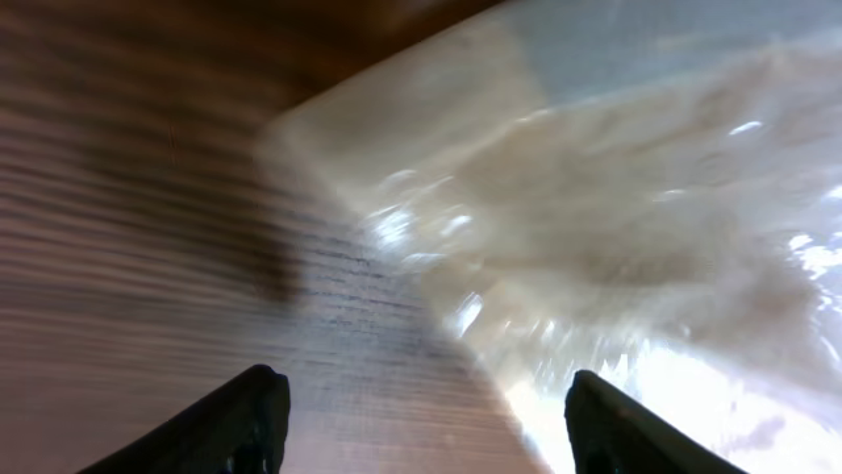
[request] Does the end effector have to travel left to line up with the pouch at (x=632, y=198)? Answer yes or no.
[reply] No.
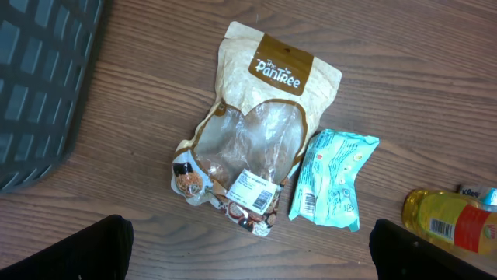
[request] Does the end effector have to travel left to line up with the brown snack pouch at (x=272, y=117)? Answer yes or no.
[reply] No.
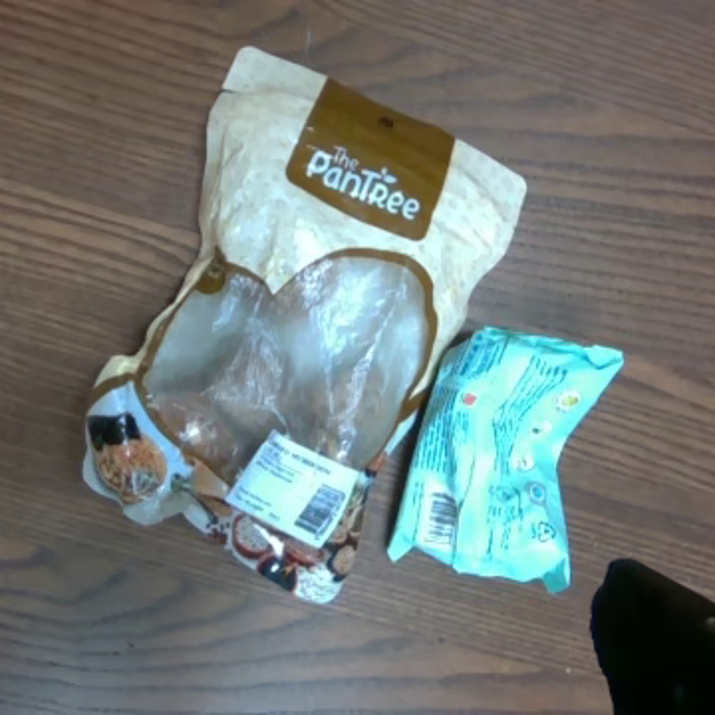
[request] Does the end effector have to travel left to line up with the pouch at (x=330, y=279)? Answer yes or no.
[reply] No.
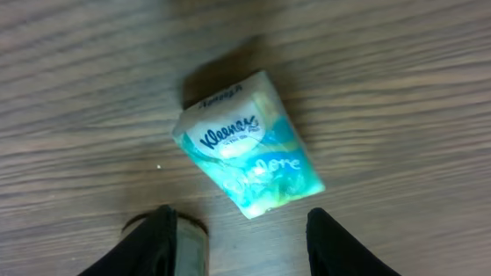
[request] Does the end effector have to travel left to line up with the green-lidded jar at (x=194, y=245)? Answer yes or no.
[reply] Yes.
